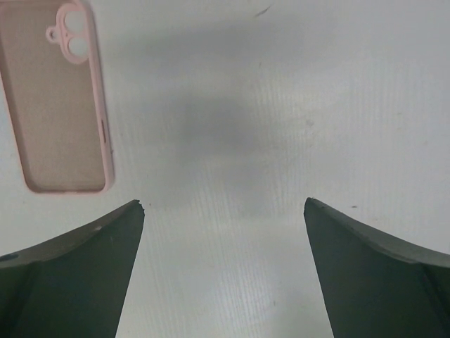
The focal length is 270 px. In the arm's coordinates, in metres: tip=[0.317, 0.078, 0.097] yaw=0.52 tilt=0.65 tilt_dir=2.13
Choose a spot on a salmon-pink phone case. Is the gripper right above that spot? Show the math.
Salmon-pink phone case: pixel (49, 53)
Going straight down, the gripper lands at: (226, 163)
Error right in the image ~ -0.149 m
Error up in the image ~ 0.092 m
Image right, in the arm's axes = (cos(yaw), sin(yaw)) = (cos(0.52), sin(0.52)) = (0.868, 0.497)
Image up, in the arm's axes = (-sin(yaw), cos(yaw)) = (-0.497, 0.868)
Move = error right * image right + error up * image up = -0.149 * (0.868, 0.497) + 0.092 * (-0.497, 0.868) = (-0.175, 0.006) m
Target = tip + move = (0.317, 0.078) + (-0.175, 0.006) = (0.142, 0.084) m
Distance to move = sqrt((-0.175)**2 + 0.006**2) = 0.175 m
Lined up (within 0.02 m)? 0.175 >= 0.02, so no
